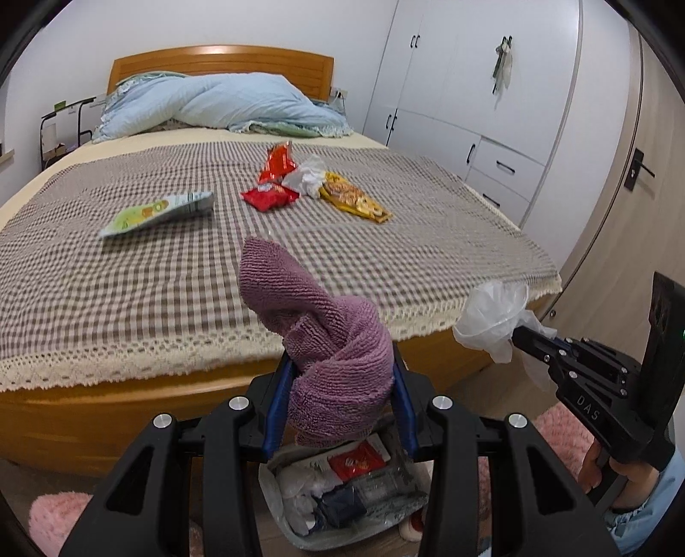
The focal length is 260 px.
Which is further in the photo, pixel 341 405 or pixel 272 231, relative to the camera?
pixel 272 231

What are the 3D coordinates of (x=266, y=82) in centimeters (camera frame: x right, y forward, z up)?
(-36.7, 99.9, 104.3)

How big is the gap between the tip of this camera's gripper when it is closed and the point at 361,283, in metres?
0.172

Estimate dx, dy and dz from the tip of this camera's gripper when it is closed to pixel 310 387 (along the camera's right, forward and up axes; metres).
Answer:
(-0.010, -0.038, -0.002)

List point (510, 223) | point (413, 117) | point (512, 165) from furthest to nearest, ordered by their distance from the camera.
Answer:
point (413, 117) > point (512, 165) > point (510, 223)

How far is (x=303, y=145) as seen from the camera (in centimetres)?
87.9

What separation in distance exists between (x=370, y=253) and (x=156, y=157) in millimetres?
711

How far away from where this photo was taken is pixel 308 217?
1.362ft

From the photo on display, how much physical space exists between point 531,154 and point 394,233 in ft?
3.595

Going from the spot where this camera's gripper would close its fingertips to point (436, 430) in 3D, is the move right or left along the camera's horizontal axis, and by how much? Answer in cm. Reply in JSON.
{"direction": "right", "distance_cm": 3.0}

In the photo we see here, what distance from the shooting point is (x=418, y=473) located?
36.7 centimetres

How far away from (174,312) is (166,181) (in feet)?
1.242

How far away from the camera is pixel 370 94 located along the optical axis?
189.7cm

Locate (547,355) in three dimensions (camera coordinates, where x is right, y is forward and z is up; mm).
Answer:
(151, 142, -49)

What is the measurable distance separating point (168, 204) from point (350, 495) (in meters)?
0.565

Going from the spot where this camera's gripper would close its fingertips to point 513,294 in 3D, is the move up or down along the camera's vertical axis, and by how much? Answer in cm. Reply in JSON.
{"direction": "up", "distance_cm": 2.9}

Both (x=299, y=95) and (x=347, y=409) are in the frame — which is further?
(x=299, y=95)

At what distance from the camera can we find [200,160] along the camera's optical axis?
0.569 meters

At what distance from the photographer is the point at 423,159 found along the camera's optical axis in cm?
85.6

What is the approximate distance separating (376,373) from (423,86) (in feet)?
6.624

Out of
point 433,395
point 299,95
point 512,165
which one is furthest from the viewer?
point 299,95

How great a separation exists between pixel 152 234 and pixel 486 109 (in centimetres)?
157.2

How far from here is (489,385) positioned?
763 millimetres

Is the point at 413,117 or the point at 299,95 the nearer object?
the point at 299,95

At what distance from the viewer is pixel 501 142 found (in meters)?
1.019

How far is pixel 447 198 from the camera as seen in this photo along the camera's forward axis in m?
0.696

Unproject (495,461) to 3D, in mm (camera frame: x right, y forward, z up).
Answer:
(48, 56, -52)
